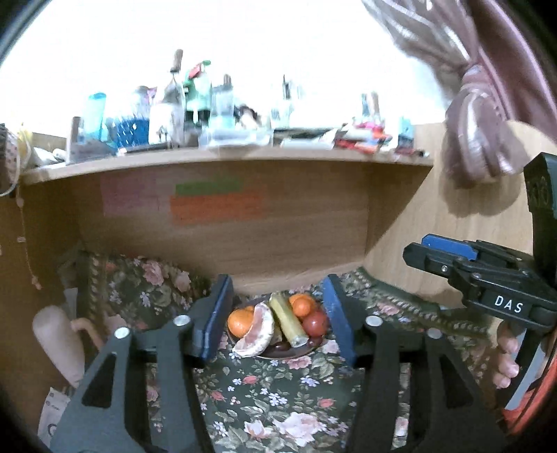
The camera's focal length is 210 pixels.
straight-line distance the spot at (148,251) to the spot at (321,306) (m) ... 0.42
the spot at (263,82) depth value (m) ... 0.39
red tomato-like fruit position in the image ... (315,323)
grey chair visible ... No
